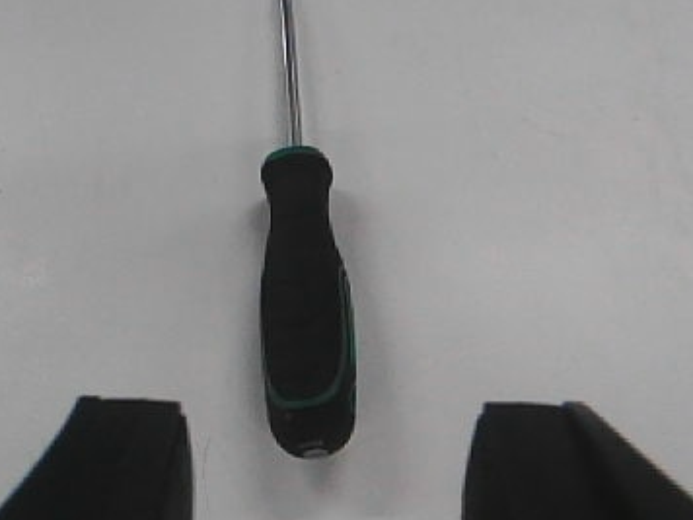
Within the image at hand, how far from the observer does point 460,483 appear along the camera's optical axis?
0.978ft

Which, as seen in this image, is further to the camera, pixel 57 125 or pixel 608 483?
pixel 57 125

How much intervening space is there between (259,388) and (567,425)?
0.717 feet

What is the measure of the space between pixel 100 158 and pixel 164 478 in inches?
11.14

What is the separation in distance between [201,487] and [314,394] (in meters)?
0.05

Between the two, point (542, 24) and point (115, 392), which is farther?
point (542, 24)

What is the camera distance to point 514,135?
0.36 meters

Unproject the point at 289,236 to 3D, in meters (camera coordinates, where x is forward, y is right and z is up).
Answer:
(0.317, -0.019, 0.008)

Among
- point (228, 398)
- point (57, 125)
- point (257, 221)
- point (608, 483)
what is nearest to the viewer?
point (608, 483)

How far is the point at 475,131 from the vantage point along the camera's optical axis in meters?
0.36

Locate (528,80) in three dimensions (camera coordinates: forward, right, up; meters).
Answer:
(0.371, 0.070, 0.069)

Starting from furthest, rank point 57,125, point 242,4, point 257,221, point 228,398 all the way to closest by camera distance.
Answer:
point 242,4, point 57,125, point 257,221, point 228,398

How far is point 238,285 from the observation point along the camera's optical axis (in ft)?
1.10

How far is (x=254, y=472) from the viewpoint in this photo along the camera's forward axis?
0.995 ft

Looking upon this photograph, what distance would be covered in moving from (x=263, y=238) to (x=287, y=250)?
0.03m

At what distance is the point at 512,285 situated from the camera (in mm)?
329

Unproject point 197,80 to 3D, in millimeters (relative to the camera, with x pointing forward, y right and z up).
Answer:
(380, -59, 71)

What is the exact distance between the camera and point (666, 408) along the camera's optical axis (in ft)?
1.00

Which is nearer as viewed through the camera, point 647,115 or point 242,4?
point 647,115

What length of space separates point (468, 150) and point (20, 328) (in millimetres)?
171

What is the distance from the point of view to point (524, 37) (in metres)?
0.38

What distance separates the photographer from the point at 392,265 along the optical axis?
1.102ft

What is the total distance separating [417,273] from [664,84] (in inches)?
4.88
